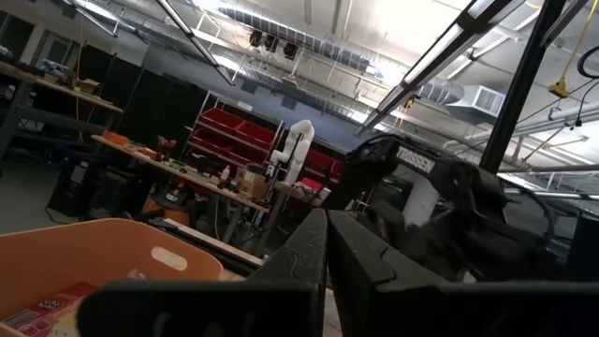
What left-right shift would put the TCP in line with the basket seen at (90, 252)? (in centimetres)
left by 30
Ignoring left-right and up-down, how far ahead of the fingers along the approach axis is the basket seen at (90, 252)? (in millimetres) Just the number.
256
